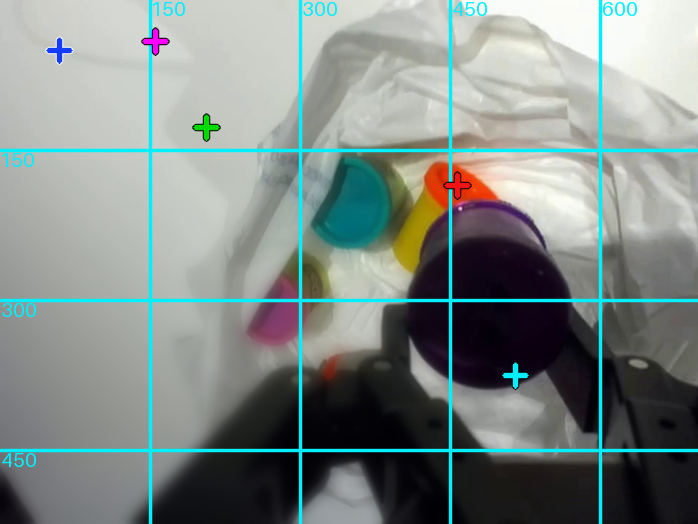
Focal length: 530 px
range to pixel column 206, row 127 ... 38.7 centimetres
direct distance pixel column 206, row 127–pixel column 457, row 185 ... 19.2 centimetres
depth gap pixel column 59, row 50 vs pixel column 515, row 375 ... 27.0 centimetres
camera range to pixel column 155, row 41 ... 38.2 centimetres
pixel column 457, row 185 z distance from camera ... 29.9 centimetres
